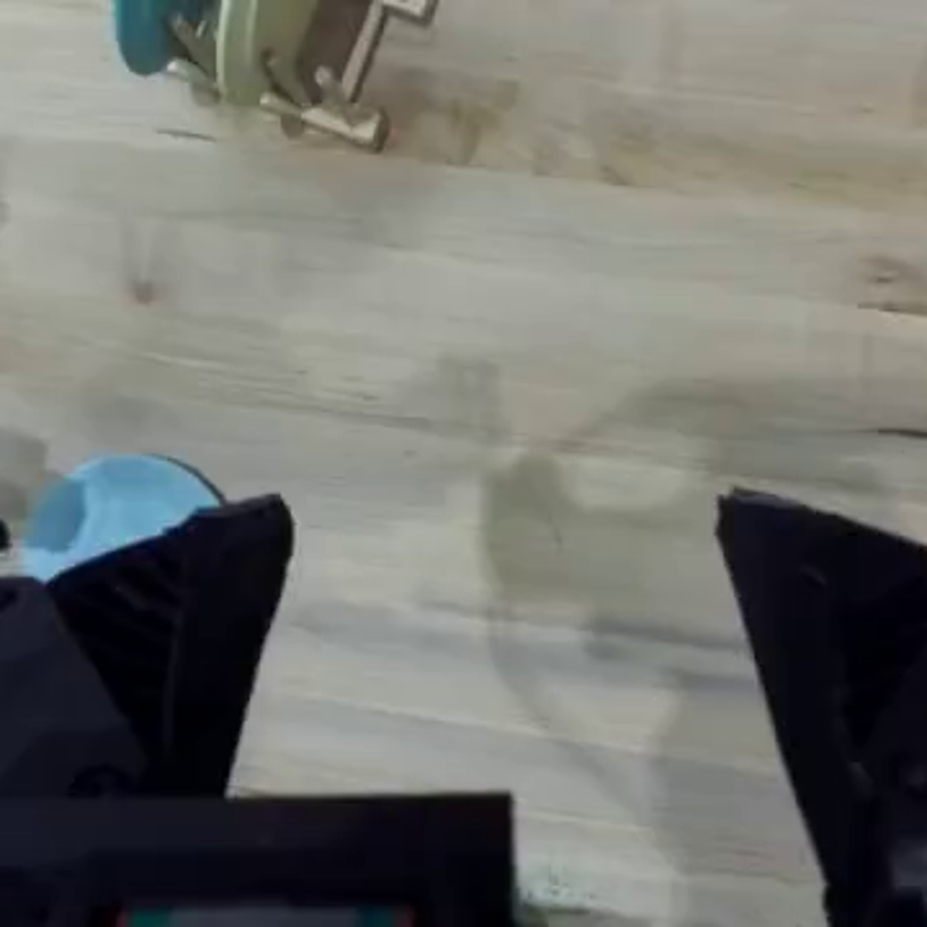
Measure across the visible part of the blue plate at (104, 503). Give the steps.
Actual size ~ 9.7 cm
Edge pixels: (25, 536), (195, 469)
Size in pixels = sqrt((195 - 25)**2 + (536 - 469)**2) = 183 px
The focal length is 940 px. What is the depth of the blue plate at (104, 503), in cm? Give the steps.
Depth = focal length * actual size / size in pixels = 940 * 9.7 / 183 = 49.8 cm
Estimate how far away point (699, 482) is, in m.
0.47
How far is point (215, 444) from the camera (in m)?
0.49
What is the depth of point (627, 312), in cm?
47.6
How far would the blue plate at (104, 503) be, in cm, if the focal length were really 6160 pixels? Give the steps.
Depth = focal length * actual size / size in pixels = 6160 * 9.7 / 183 = 326.5 cm
